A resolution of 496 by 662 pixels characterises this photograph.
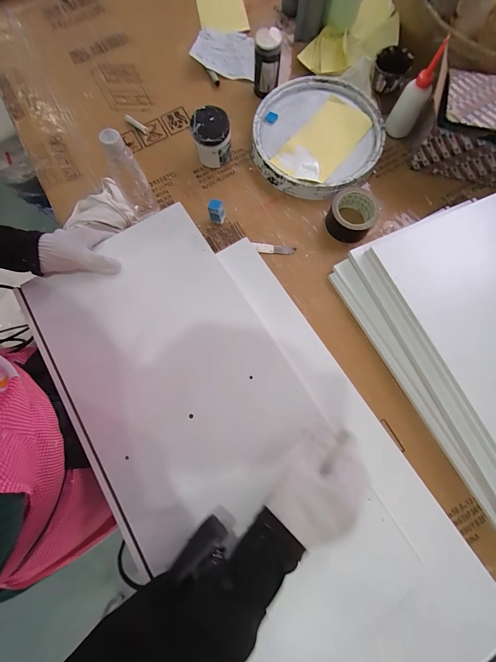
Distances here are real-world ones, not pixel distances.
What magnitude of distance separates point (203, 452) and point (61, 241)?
14.19 inches

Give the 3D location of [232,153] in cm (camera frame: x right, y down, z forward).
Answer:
(-3.6, -40.4, 59.7)

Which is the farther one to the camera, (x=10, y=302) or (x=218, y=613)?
(x=10, y=302)

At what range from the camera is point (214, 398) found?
35.7cm

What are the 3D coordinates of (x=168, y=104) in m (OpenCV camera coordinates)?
(-0.243, -0.695, 0.803)

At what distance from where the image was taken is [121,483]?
332mm

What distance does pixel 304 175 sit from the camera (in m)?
0.574

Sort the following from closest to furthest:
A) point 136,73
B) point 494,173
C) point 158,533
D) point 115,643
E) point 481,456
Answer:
1. point 115,643
2. point 158,533
3. point 481,456
4. point 494,173
5. point 136,73

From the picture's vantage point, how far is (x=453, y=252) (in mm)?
540

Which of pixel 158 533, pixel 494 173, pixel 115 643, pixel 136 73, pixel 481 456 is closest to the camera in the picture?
pixel 115 643

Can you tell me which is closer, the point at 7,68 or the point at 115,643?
the point at 115,643

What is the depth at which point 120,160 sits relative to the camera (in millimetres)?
442

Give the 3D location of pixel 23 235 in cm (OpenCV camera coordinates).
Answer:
(-32.0, -13.6, 37.3)

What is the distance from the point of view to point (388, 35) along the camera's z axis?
578mm

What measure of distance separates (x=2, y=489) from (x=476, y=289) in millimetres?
765

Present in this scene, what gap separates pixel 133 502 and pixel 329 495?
239 millimetres

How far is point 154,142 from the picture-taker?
2.136 ft

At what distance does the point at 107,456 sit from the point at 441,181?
2.673 ft

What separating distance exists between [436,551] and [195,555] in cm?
29.2

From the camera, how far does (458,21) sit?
0.486m

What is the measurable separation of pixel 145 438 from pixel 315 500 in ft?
0.722

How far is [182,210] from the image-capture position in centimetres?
42.0

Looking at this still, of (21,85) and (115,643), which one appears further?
(21,85)
